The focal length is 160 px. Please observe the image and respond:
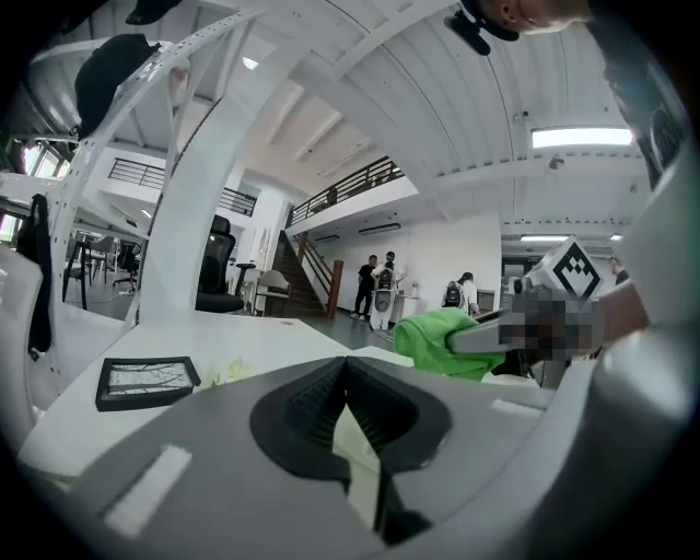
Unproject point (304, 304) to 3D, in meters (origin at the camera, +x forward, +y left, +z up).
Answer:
(3.526, 0.907, -0.626)

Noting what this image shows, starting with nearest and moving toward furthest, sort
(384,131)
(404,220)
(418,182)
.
(384,131)
(418,182)
(404,220)

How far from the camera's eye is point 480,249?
260.7 cm

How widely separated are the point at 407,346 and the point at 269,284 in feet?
8.371

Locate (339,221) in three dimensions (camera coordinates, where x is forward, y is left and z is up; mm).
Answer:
(4094, 160, 1410)

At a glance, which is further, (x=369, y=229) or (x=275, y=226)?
(x=369, y=229)

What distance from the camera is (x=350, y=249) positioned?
15.868 feet

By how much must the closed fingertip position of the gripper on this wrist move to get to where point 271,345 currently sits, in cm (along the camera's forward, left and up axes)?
(30.9, 21.6, -14.0)

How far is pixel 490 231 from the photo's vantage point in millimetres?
2500

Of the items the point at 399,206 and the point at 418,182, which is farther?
the point at 399,206

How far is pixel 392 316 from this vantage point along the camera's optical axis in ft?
11.756

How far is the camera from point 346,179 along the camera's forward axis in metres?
4.145

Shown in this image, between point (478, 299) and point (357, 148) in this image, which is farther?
point (357, 148)

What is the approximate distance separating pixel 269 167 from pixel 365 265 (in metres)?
4.909

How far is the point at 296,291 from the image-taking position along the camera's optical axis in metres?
3.705

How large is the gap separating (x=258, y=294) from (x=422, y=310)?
305.7 cm

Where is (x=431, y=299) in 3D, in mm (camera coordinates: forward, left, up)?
(3132, -1757, -471)

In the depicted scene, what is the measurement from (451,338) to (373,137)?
2064mm

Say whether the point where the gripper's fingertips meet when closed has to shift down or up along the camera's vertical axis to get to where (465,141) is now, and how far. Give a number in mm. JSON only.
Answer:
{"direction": "up", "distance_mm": 1700}

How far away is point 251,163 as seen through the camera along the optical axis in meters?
4.570

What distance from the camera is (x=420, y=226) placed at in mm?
3531

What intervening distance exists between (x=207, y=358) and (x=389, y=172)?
13.226ft

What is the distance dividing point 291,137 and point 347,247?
4182mm

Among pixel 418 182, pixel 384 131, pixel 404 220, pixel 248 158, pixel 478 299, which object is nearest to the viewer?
pixel 384 131

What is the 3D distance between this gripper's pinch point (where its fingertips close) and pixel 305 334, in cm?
52.4

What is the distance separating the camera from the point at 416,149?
1737mm

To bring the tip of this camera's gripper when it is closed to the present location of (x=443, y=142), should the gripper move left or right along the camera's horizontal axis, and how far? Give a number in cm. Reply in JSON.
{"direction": "right", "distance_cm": 120.9}
